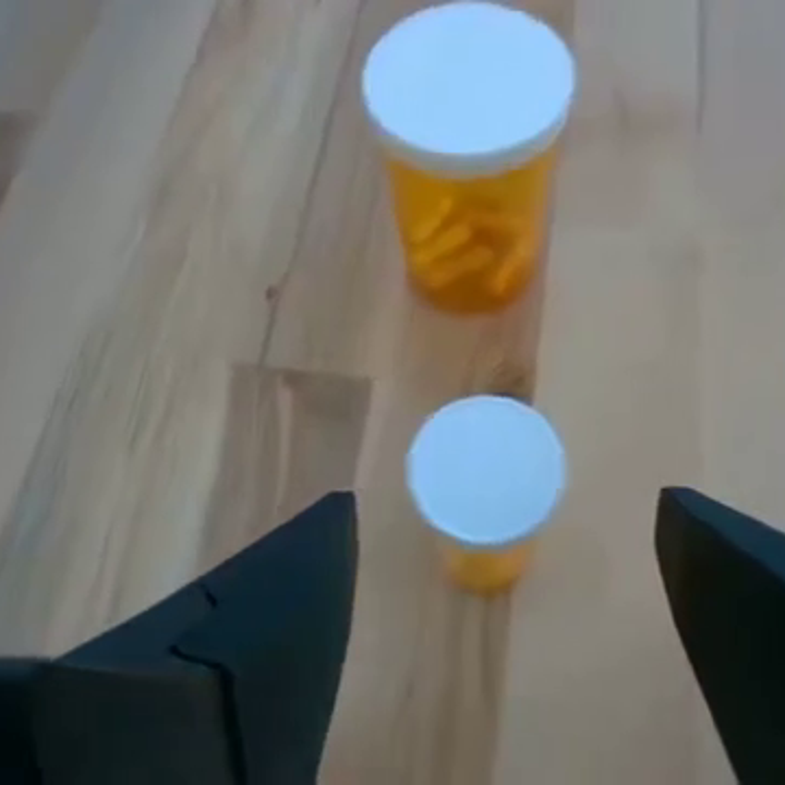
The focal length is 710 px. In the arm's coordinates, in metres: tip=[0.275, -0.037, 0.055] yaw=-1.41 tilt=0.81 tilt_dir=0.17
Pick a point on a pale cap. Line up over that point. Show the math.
Pale cap: pixel (485, 489)
Where the gripper would land: (503, 536)
Offset right in the picture ≈ -0.003 m
Offset up in the picture ≈ 0.008 m
Picture right, in the arm's axes = (cos(yaw), sin(yaw)) = (cos(-1.41), sin(-1.41)) = (0.160, -0.987)
Picture up, in the arm's axes = (-sin(yaw), cos(yaw)) = (0.987, 0.160)
Move = offset right × picture right + offset up × picture up = -0.003 × (0.160, -0.987) + 0.008 × (0.987, 0.160) = (0.007, 0.004) m
New position = tip + move = (0.275, -0.037) + (0.007, 0.004) = (0.282, -0.033) m
Length of the move = √(0.007² + 0.004²) = 0.008 m
Lined up to begin with (within 0.02 m)? 0.008 < 0.02, so yes
